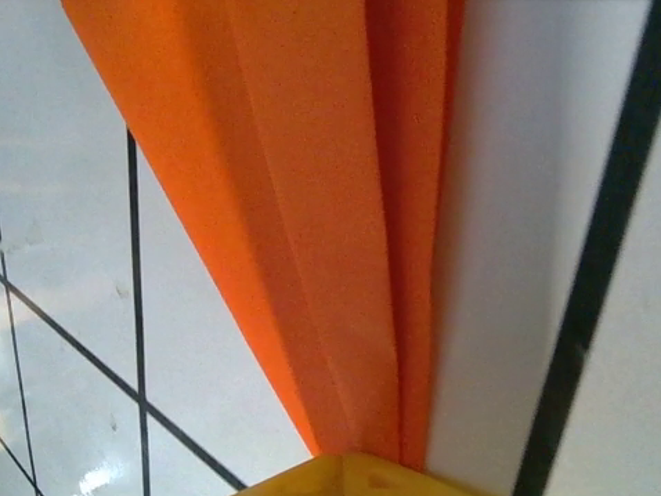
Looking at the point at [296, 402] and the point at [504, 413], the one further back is the point at [296, 402].
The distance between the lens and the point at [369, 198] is 7.4 cm.
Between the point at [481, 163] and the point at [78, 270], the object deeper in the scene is the point at [78, 270].
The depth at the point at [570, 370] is 6.3 cm.
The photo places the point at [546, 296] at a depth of 6.4 cm.
